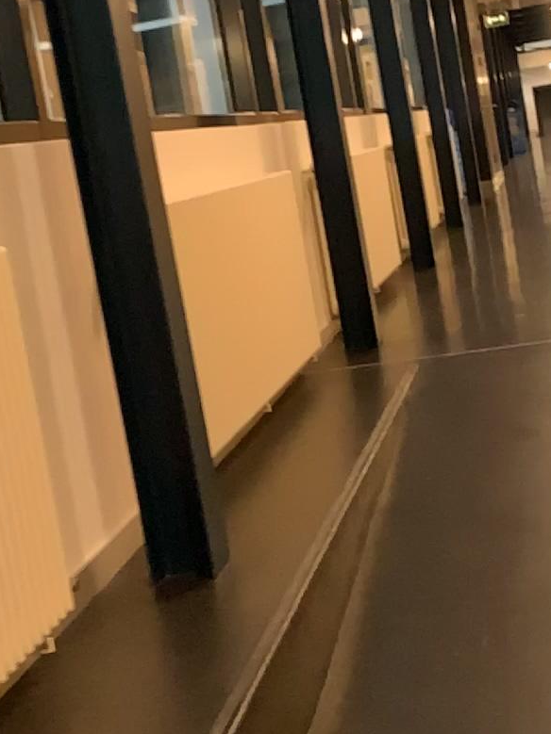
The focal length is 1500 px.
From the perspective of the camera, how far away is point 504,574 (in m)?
3.72

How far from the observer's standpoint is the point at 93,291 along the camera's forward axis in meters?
3.51

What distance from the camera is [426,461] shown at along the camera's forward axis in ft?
15.3

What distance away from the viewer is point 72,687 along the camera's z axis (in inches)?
113

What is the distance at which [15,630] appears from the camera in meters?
2.76

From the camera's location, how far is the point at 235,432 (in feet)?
14.7

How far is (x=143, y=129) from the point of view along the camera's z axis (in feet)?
11.4

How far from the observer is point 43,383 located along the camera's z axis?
3413 mm
